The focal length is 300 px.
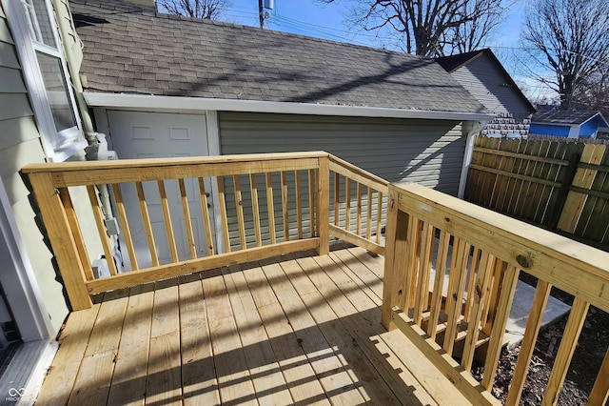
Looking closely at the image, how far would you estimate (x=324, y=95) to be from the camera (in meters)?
4.27

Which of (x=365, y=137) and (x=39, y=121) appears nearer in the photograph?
(x=39, y=121)

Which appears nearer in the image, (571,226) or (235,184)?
(235,184)

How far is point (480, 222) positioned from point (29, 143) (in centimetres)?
240

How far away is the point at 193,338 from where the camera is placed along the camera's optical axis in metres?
1.83

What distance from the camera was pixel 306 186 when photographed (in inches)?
183

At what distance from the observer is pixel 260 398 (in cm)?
147

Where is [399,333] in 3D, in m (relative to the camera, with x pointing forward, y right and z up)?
(1.90, 0.60, -0.83)

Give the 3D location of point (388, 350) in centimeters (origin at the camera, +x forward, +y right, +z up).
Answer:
(177, 50, -87)

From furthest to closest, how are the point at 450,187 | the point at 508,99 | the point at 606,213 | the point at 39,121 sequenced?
the point at 508,99 → the point at 450,187 → the point at 606,213 → the point at 39,121

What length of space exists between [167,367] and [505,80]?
14047 mm

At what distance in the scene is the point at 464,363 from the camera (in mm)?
1413

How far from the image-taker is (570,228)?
5.33 meters

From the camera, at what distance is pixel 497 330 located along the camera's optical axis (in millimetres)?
1232

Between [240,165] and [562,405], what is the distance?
323 centimetres

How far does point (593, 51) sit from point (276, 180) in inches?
961

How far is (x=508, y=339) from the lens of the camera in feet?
9.51

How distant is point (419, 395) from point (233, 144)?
341cm

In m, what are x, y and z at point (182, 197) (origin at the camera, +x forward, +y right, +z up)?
(2.25, -0.92, 0.04)

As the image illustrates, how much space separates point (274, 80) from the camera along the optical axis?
164 inches

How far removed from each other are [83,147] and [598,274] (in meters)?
3.37

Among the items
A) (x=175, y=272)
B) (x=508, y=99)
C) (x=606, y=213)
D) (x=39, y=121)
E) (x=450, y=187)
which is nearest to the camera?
(x=39, y=121)

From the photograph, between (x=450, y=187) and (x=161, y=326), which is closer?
(x=161, y=326)
